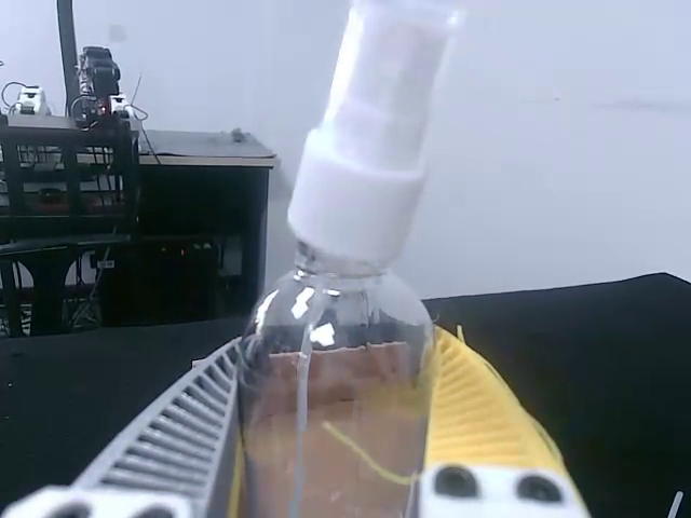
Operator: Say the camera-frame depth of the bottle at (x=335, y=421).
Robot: About 9.8cm.
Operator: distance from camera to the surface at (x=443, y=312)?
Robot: About 52.1cm.
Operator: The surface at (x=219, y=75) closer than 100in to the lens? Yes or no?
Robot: Yes.
